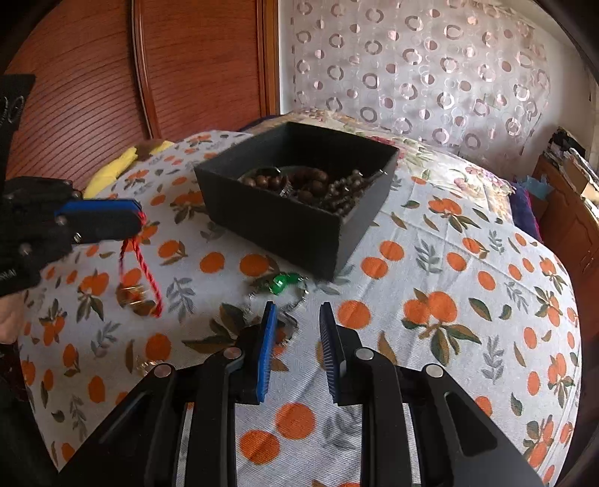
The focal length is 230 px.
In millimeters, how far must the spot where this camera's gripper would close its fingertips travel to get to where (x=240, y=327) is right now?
38

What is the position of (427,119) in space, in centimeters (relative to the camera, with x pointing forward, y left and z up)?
(144.3, -106.3, 109.3)

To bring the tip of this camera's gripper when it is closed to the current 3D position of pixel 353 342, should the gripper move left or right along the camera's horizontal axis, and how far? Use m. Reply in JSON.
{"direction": "right", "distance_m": 0.021}

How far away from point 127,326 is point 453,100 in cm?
212.7

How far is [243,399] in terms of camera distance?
0.212 feet

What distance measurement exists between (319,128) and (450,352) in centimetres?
22.6

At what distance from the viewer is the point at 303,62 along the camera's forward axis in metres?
1.58

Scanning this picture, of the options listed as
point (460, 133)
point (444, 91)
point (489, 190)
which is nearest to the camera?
point (489, 190)

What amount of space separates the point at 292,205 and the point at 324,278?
57 mm

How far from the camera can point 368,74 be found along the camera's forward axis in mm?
1425

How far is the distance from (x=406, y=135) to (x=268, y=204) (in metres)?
2.04

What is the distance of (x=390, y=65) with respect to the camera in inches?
50.23

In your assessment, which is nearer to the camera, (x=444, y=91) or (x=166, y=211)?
(x=166, y=211)

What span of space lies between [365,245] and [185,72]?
3.287 ft

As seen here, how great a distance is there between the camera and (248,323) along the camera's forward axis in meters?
0.14

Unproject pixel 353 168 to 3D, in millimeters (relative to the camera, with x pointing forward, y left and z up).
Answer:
(212, -55, 83)

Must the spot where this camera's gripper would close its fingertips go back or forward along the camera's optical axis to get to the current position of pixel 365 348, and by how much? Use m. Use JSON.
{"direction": "back", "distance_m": 0.049}

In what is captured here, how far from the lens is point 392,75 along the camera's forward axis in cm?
132.9

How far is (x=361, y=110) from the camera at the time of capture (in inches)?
67.01

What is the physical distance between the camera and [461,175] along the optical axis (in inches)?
32.54

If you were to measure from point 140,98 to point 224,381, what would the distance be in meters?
0.97

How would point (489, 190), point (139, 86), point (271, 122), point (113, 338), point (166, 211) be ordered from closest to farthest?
point (113, 338)
point (166, 211)
point (139, 86)
point (489, 190)
point (271, 122)

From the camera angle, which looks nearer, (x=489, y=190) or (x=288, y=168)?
(x=288, y=168)

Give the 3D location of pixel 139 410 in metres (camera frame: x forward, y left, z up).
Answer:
(0.046, 0.049, -0.049)

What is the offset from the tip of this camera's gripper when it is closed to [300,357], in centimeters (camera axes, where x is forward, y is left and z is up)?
(-0.7, 0.0, -2.3)

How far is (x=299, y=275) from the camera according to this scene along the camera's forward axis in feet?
0.51

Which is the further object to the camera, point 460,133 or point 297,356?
point 460,133
